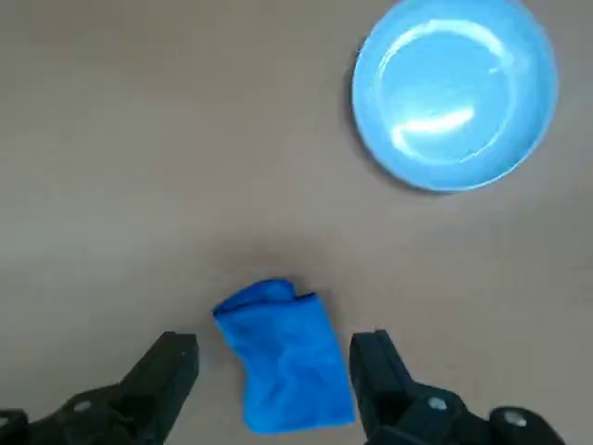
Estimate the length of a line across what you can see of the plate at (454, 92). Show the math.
Physical span ≈ 20.1 cm
Edge pixels: (351, 96), (558, 96)
Apparent span = 558 - 351 = 207 px
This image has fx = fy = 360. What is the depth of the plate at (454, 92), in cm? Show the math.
Distance = focal length × physical span / apparent span = 360 × 20.1 / 207 = 35.0 cm
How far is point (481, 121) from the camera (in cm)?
37.1
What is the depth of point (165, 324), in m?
0.395
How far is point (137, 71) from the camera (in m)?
0.379
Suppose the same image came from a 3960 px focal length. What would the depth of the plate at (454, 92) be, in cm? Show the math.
Distance = focal length × physical span / apparent span = 3960 × 20.1 / 207 = 384.5 cm
